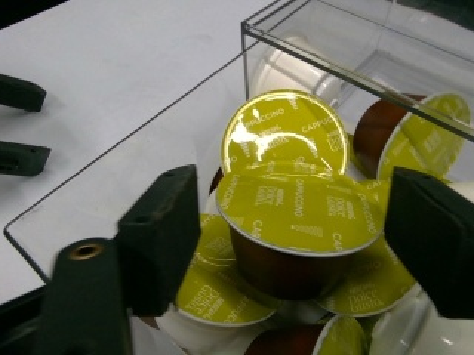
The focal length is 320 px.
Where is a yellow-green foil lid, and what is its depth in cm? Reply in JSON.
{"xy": [285, 127], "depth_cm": 13.2}
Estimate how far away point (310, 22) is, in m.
0.160
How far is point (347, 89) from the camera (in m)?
0.271
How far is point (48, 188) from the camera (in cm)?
22.3
